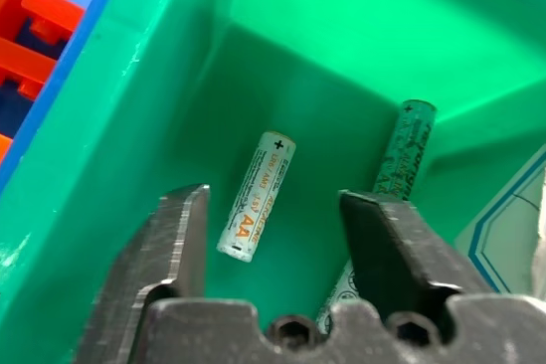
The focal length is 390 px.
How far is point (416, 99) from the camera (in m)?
0.16
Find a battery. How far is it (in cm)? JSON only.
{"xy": [264, 178], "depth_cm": 15.4}
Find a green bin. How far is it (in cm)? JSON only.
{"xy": [215, 49], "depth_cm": 16.1}
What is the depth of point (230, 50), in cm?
16.3
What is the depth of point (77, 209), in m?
0.08
